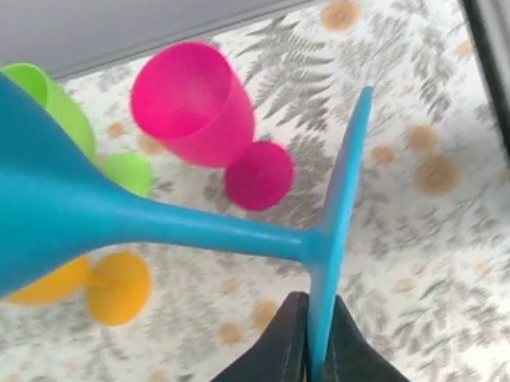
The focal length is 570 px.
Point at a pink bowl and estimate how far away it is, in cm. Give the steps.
Location: (191, 102)
Edges: (157, 54), (229, 163)
Size in pixels = sqrt((229 - 157)^2 + (163 - 54)^2) = 131 px
Actual size: about 10.0 cm
Depth = focal length * actual size / size in pixels = 570 * 10.0 / 131 = 43.5 cm
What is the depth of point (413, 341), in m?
0.490
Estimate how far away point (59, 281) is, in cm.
45.2
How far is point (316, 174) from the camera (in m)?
0.561
